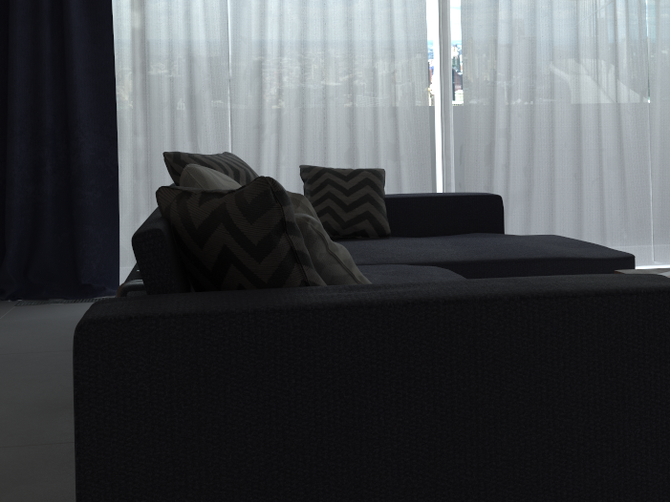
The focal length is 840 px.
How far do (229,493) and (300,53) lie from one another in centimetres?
351

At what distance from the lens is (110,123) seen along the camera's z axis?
4.38 m

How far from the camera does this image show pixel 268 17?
14.7ft

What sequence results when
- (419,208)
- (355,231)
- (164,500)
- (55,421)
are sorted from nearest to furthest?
(164,500) → (55,421) → (355,231) → (419,208)

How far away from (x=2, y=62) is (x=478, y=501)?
378cm

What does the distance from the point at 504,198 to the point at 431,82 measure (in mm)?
780

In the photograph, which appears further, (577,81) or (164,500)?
(577,81)

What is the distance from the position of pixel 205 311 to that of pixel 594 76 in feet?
13.2

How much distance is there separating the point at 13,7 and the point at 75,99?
56 centimetres

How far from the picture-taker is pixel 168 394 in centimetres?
127

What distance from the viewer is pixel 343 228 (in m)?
3.81

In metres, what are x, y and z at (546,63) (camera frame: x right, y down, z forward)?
(1.20, -1.06, 4.71)

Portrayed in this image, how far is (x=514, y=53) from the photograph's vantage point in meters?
4.71

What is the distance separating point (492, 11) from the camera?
4572 millimetres

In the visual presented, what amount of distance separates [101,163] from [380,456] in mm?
3414

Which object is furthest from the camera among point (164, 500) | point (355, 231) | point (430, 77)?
point (430, 77)

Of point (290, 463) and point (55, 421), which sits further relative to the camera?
point (55, 421)

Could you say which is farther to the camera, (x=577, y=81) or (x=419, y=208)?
(x=577, y=81)

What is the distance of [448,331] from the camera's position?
1.32 metres

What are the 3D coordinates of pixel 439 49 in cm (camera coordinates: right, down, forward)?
(60, -115, 473)

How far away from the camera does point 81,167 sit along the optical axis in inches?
171

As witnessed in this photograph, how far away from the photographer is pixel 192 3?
440cm

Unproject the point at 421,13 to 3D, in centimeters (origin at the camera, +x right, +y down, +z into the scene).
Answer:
(48, -132, 461)
